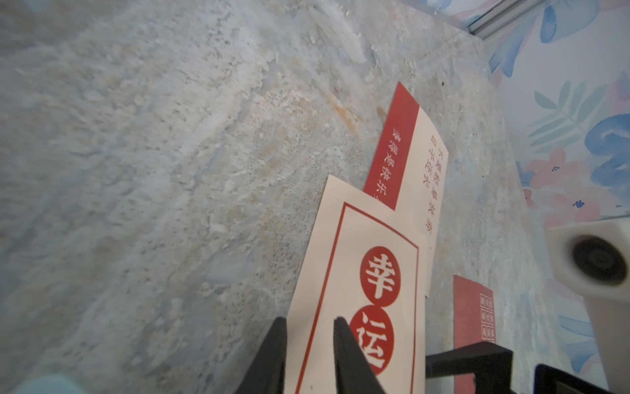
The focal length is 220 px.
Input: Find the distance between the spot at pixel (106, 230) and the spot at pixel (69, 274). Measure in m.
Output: 0.014
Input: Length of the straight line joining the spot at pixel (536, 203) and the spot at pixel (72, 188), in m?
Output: 0.618
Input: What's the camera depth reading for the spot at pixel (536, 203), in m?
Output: 0.420
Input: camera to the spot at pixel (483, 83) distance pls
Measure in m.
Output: 0.344
